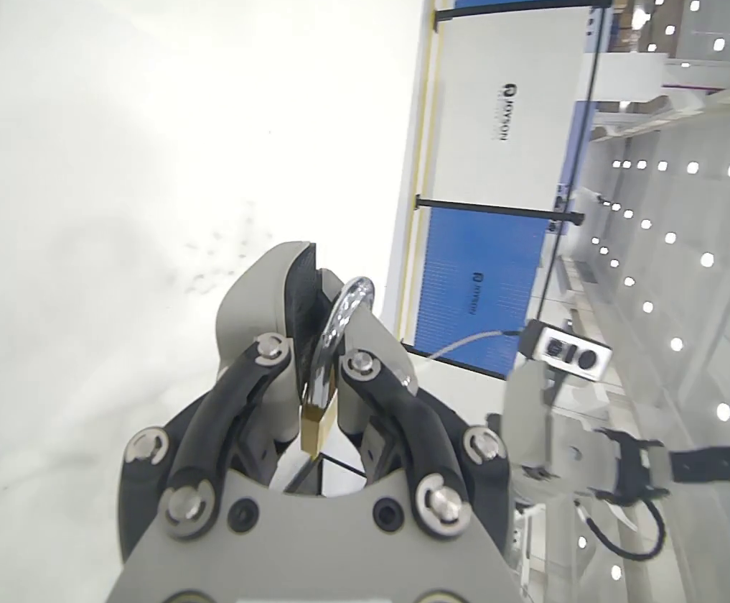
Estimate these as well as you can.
Estimate depth: pixel (x=648, y=600).
a: 5.0 meters b: 2.7 meters
a
what is distance of pixel (x=469, y=65) to the camera
a: 2.6 meters b: 1.3 meters
a
How far away does pixel (x=656, y=169) sit from the point where this was shot?
a: 13.0 meters b: 27.9 meters c: 59.7 meters d: 6.1 meters
d
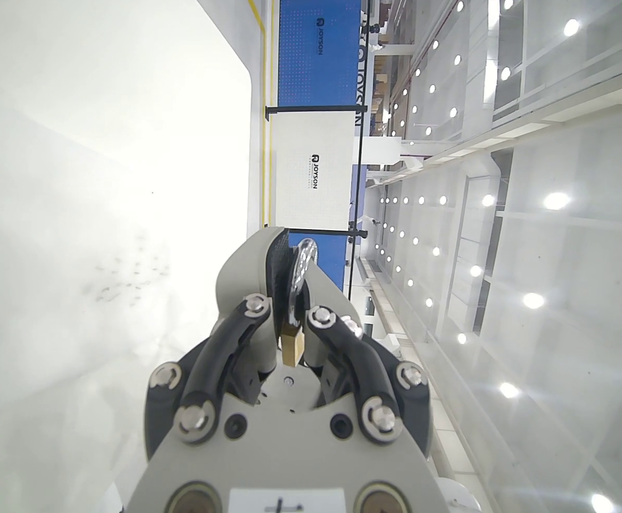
Estimate depth: pixel (x=482, y=288).
a: 7.1 meters b: 3.2 meters c: 1.5 meters d: 15.6 meters
a
what is distance of pixel (x=488, y=209) to the camera
a: 6.9 meters b: 4.2 meters
a
How far away does pixel (x=255, y=58) sit from the point where this was shot?
a: 0.7 meters b: 2.4 meters c: 1.3 meters d: 0.4 meters
b
